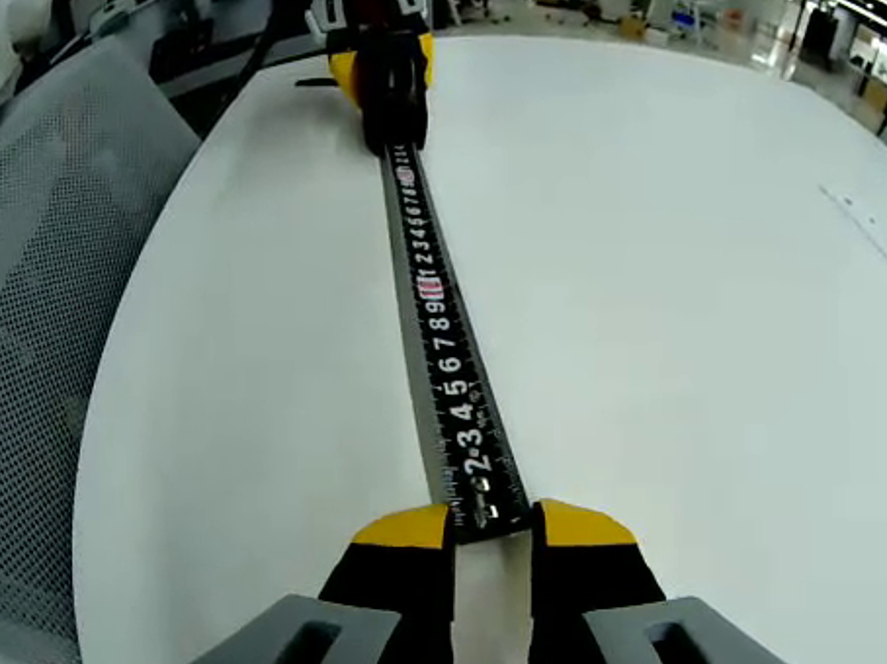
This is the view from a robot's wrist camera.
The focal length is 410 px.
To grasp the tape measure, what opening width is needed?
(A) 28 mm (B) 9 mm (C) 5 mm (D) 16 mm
(A) 28 mm
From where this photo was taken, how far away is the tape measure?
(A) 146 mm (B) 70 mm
(A) 146 mm
